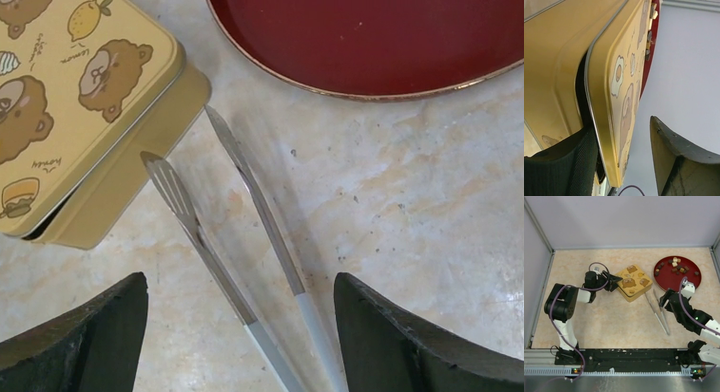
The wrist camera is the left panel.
Right or left: which way to slide the gripper toward the tin near (x=135, y=157)?
[1] left
[2] right
1
How far in front of the tool tip does the tin near (x=135, y=157) sit along the approach axis, ignoring sideways offset?
[1] 15.5 centimeters
[2] 22.6 centimeters
1
